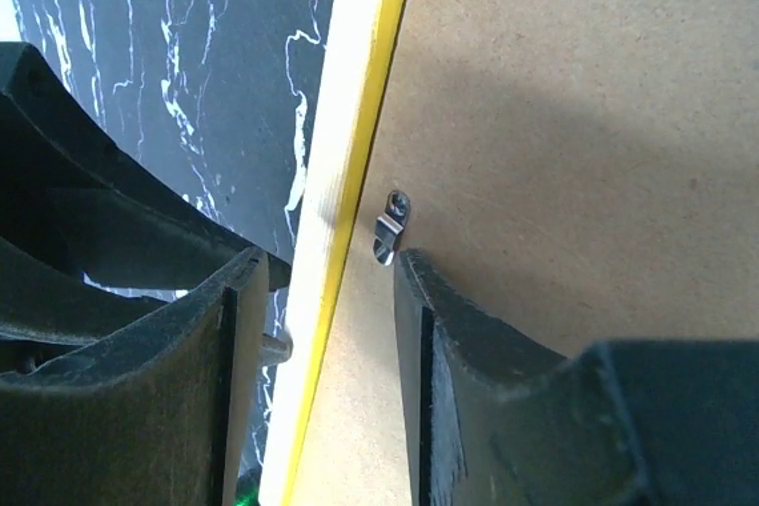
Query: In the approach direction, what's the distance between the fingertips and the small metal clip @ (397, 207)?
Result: approx. 1.3 cm
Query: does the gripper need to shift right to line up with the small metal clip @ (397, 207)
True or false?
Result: true
